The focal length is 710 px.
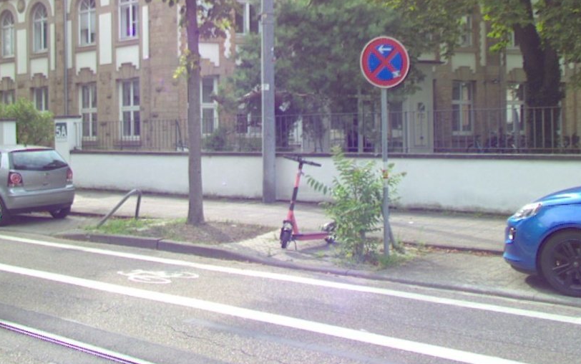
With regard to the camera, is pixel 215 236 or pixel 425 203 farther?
pixel 425 203

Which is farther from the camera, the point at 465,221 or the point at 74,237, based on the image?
the point at 465,221

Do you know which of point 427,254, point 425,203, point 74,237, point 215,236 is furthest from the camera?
point 425,203

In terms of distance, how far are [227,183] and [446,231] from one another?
5.89 meters

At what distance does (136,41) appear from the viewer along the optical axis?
25.5 m

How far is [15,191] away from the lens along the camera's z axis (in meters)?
5.93

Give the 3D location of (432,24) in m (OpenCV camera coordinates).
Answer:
(4.01, -4.44, 21.08)

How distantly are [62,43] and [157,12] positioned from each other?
5408mm

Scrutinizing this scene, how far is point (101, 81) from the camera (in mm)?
26593

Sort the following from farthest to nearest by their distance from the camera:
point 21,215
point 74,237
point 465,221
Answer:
point 465,221 > point 74,237 > point 21,215

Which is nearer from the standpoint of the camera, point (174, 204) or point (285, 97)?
point (174, 204)

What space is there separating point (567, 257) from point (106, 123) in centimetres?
2177

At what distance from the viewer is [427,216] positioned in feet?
41.6

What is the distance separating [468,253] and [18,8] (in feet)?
83.3

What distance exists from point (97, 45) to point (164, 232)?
59.2 ft

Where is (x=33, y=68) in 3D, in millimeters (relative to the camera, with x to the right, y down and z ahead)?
(-10967, -4675, 29103)

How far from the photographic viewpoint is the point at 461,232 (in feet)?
35.7

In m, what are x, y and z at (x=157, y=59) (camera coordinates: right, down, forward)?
(-4.71, -4.23, 24.73)

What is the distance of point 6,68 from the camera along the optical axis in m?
30.2

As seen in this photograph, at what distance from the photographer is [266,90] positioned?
17.9 meters

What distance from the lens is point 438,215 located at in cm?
1278

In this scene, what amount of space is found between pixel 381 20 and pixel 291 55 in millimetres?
2563

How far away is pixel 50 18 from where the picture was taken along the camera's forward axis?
1112 inches
